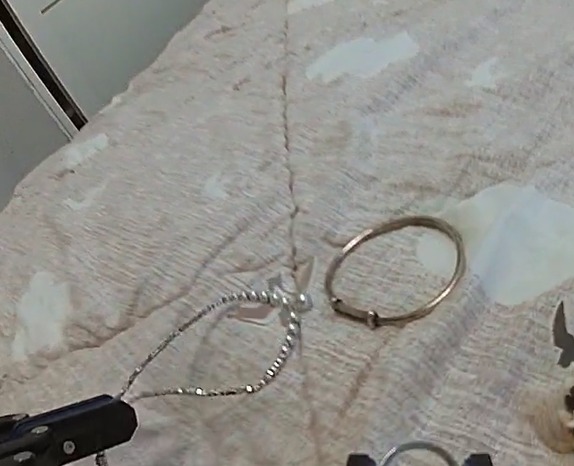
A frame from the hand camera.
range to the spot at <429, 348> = 198 millimeters
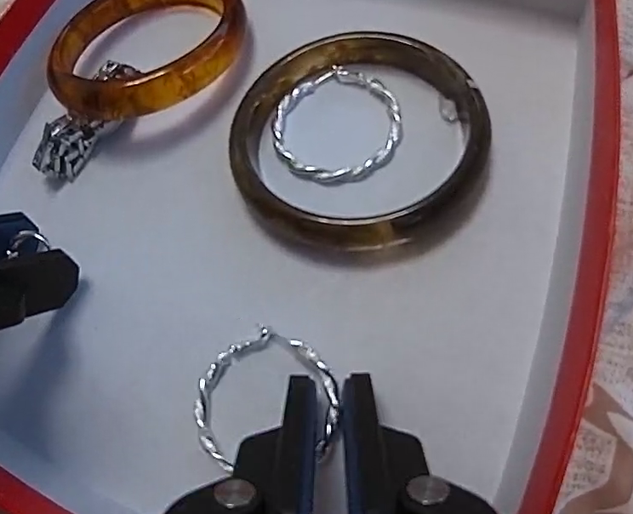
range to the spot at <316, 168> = 148 millimeters
